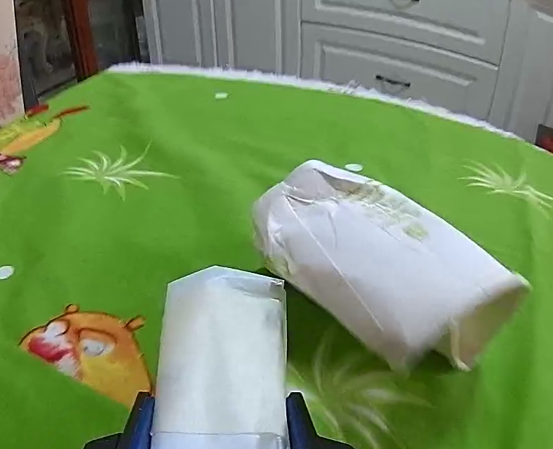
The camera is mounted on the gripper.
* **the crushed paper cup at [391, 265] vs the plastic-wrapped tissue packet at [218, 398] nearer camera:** the plastic-wrapped tissue packet
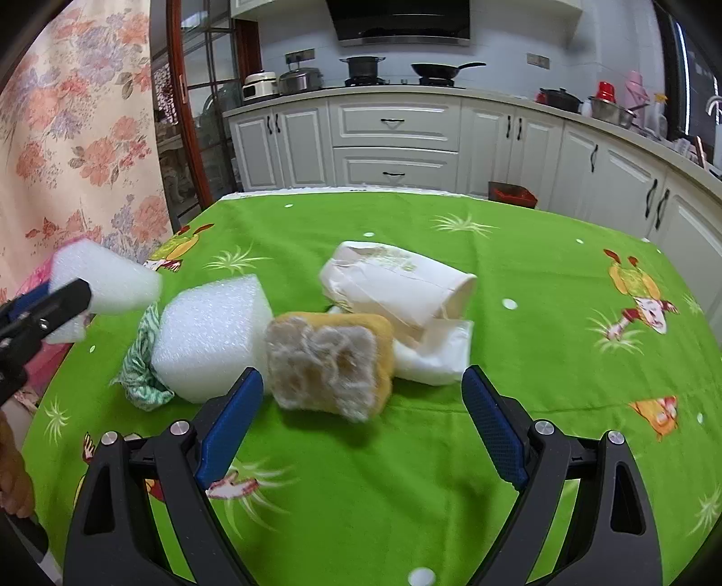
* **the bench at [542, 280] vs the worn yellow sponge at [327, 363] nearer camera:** the worn yellow sponge
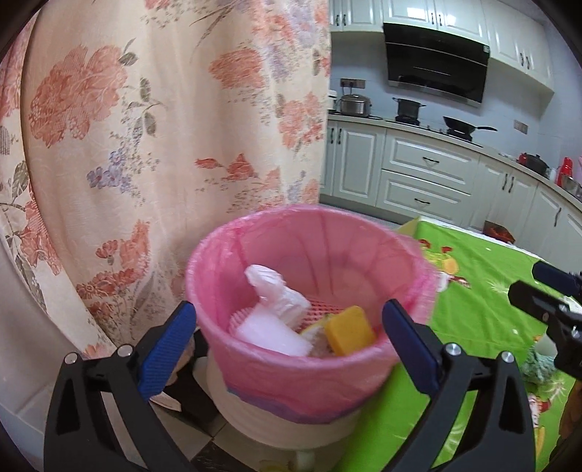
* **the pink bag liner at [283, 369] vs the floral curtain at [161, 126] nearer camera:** the pink bag liner
